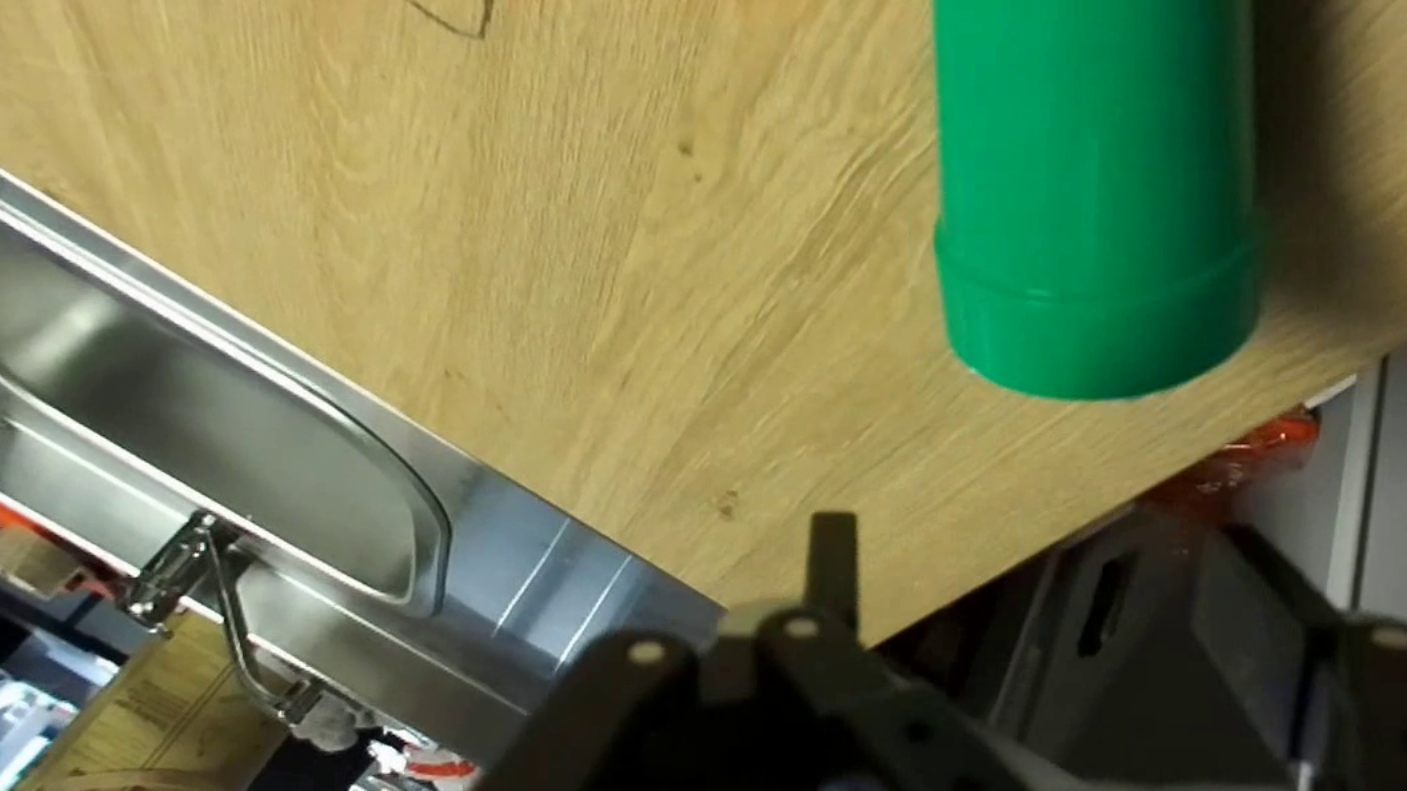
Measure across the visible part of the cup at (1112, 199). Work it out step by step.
Actual span: about 6.5 cm
Edge pixels: (940, 201), (1253, 199)
Apparent span = sqrt((1253 - 940)^2 + (201 - 199)^2) = 313 px
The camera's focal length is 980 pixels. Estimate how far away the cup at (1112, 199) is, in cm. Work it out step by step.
Depth = focal length * actual span / apparent span = 980 * 6.5 / 313 = 20.4 cm
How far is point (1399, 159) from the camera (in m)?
0.230
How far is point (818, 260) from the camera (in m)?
0.331
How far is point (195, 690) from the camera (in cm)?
100.7
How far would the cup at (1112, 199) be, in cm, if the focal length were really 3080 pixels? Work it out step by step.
Depth = focal length * actual span / apparent span = 3080 * 6.5 / 313 = 64.0 cm
